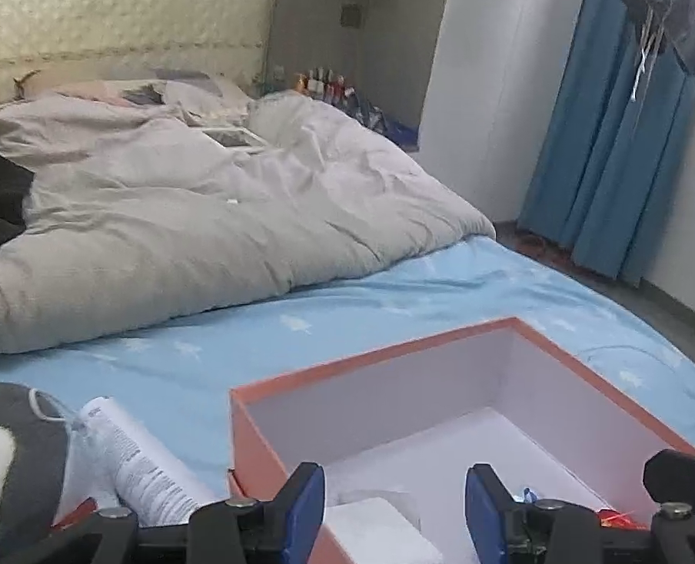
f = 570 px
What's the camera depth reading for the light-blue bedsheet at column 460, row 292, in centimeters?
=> 84.7 centimetres
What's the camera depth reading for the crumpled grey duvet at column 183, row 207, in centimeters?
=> 72.8 centimetres
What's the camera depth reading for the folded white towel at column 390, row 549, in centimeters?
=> 39.5 centimetres
